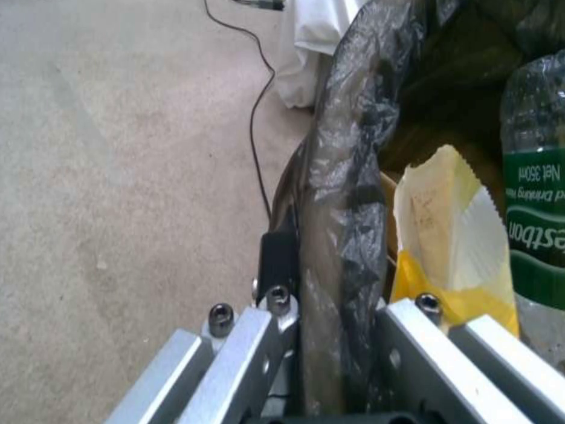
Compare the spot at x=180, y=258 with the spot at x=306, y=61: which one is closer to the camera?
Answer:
spot at x=180, y=258
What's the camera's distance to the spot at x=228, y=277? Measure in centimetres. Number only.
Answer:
55.3
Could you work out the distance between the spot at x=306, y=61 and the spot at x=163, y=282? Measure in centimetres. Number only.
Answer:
52.8
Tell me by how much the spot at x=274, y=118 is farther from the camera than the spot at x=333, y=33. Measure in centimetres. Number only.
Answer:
22.6
